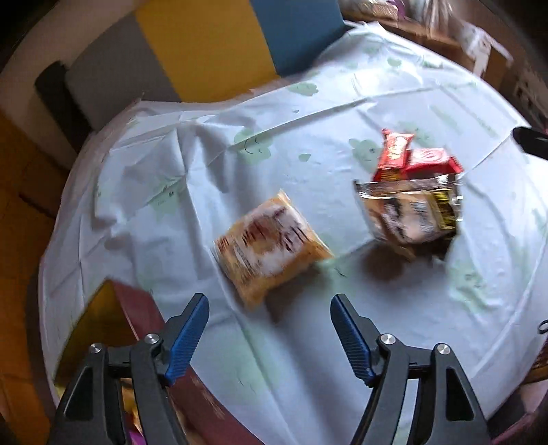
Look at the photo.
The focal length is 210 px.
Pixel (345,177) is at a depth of nineteen centimetres.
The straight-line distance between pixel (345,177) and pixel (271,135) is ten centimetres.
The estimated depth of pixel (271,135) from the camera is twenty-three centimetres.
